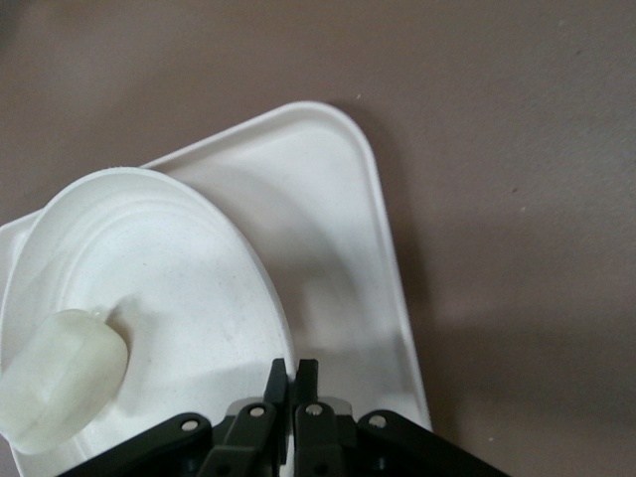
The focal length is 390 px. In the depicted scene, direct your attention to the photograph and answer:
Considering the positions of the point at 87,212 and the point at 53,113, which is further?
the point at 53,113

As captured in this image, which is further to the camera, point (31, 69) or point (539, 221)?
point (31, 69)

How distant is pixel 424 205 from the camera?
0.524 ft

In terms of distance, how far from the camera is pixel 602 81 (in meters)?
0.132

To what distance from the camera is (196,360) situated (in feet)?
0.667

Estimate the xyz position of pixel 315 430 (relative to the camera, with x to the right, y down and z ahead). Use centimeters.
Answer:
(-0.1, 5.2, 10.5)

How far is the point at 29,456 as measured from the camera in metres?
0.216

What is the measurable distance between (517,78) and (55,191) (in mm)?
295

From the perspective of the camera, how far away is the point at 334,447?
9.2 centimetres

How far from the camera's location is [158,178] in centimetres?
18.1

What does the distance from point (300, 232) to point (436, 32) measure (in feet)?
0.336

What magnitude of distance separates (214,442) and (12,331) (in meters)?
0.193

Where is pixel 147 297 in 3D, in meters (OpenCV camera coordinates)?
(-0.097, 0.032, 0.215)

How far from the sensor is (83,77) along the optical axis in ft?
0.830

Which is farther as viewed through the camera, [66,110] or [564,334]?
[66,110]

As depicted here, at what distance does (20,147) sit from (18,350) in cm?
15.7

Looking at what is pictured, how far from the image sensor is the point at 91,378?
0.209 metres
